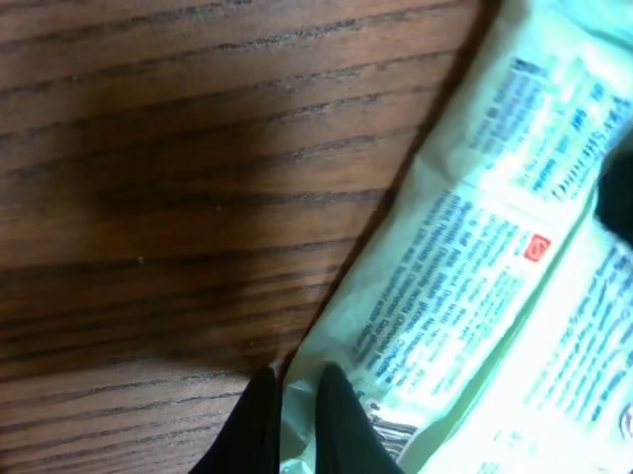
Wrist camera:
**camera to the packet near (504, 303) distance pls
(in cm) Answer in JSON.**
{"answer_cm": 9}

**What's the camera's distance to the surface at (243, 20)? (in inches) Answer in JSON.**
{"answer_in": 3}

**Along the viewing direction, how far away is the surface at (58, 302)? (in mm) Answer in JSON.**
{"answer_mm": 85}

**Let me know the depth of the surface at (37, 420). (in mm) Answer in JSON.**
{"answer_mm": 91}

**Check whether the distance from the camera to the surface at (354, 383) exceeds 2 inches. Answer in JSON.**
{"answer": true}

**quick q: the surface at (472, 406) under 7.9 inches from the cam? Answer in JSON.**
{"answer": true}

